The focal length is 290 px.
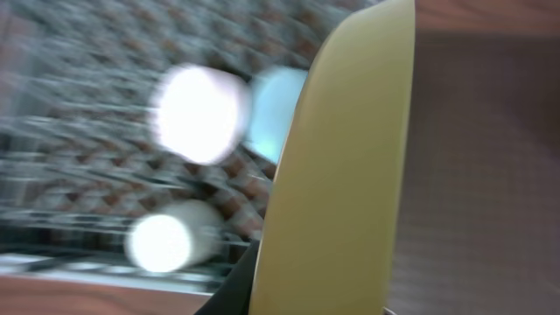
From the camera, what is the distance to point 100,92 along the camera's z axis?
42.1 cm

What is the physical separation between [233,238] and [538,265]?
37.1 cm

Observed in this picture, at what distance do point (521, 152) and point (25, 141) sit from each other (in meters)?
0.679

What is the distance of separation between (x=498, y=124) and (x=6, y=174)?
665mm

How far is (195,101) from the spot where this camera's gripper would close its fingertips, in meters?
0.237

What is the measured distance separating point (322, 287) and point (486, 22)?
522 mm

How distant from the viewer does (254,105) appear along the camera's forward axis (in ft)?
1.092

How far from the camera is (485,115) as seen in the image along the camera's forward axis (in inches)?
15.06

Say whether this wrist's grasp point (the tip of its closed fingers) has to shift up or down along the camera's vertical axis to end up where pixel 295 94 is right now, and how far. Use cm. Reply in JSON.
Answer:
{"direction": "up", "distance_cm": 9.5}

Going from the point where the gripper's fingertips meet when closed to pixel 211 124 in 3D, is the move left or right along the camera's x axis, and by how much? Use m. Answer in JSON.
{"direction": "left", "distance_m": 0.073}

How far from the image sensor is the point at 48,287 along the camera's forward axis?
37.8 cm

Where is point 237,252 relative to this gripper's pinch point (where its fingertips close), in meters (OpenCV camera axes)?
(-0.055, 0.085, 0.262)

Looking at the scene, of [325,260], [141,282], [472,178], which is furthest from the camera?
[472,178]

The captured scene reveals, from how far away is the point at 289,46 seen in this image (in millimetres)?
416

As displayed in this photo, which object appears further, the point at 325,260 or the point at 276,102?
the point at 276,102

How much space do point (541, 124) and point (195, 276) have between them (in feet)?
1.555

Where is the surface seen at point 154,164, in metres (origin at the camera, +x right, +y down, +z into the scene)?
(-0.175, 0.010, 0.389)

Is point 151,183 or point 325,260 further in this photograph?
point 151,183

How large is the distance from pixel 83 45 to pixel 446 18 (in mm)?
556

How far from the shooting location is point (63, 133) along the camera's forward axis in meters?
0.408

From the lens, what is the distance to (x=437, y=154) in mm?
376

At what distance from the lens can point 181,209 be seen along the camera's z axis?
1.017 ft

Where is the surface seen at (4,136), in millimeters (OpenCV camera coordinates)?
(-371, -28, 377)

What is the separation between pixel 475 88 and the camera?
15.43 inches

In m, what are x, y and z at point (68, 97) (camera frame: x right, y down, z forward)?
(-0.319, -0.090, 0.421)

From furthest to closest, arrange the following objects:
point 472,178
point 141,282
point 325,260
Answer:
point 472,178 → point 141,282 → point 325,260

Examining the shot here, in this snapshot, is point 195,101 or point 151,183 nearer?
point 195,101
